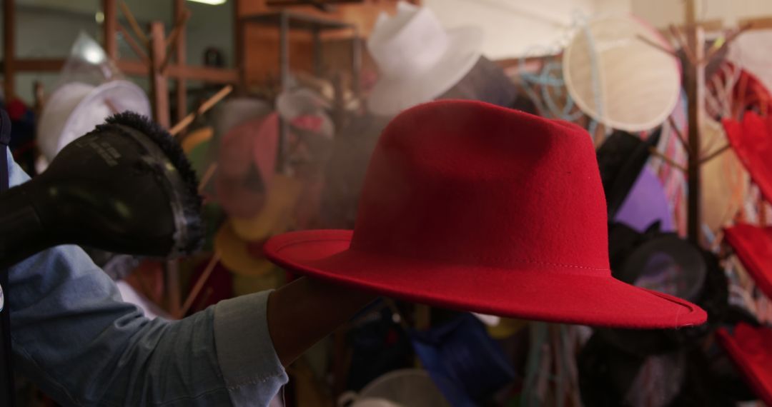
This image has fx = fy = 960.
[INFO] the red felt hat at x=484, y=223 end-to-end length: 0.352 metres
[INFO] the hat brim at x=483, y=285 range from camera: 0.745 metres
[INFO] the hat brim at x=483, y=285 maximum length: 0.348 metres
